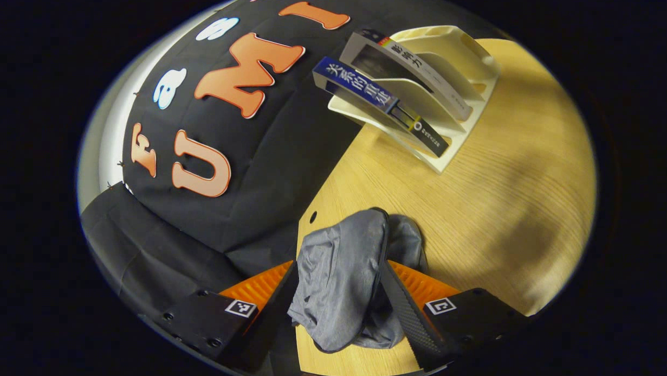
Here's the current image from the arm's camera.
Which is closer to the camera if you compare point [473, 150] and point [284, 210]?
=> point [473, 150]
what's the real distance point [473, 150] to point [347, 85]
Use cm. Just the number.
=> 20.8
Need to know if point [368, 146] is further from the camera than point [386, 200]. Reply YES or NO.
=> YES.
